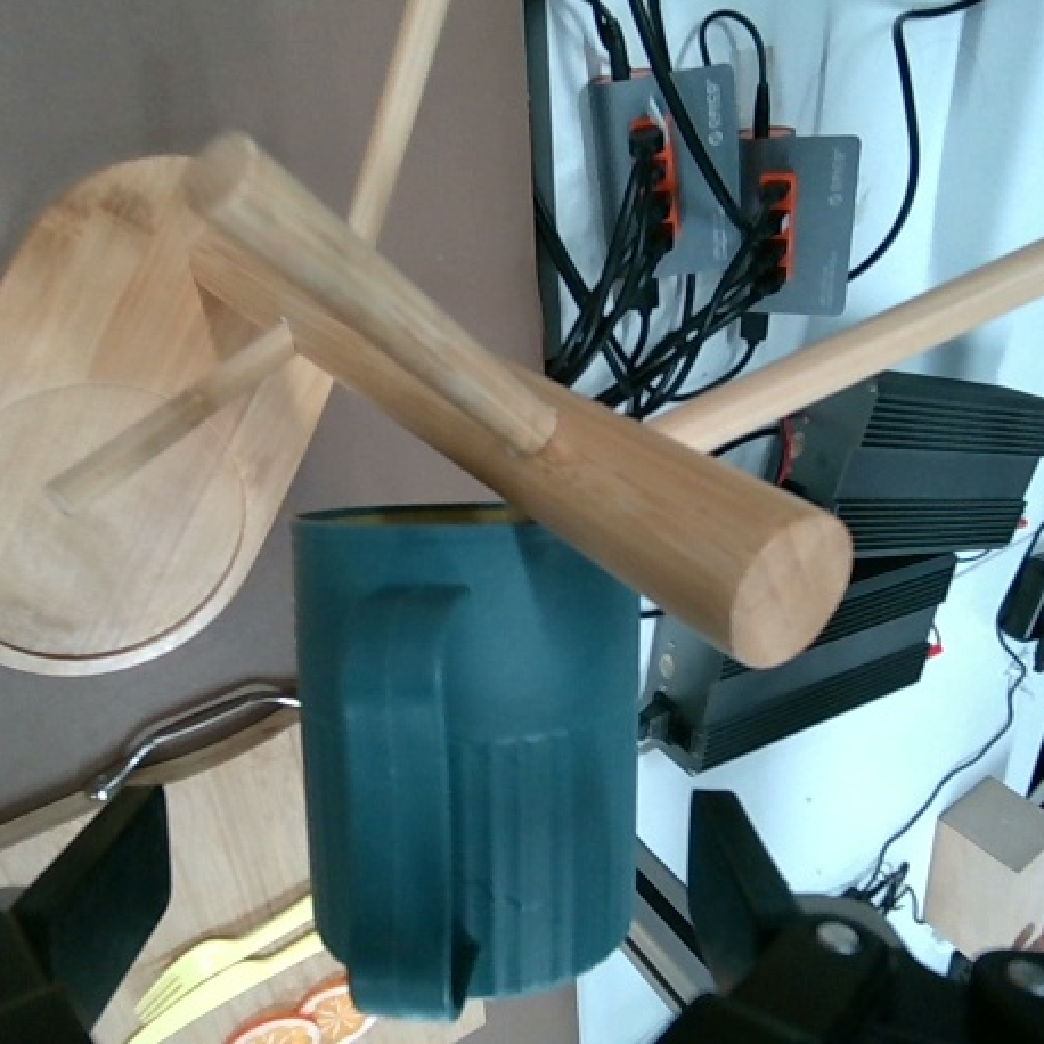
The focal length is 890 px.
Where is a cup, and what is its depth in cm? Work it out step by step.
Position in the image: (468, 650)
Endpoints: (463, 507), (481, 995)
Size in the image = √((481 − 463)² + (995 − 507)²) = 488 px
Actual size ≈ 9.1 cm
Depth = focal length × actual size / size in the image = 890 × 9.1 / 488 = 16.6 cm
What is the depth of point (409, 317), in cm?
12.4
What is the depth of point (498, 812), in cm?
15.8
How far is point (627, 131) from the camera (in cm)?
41.1
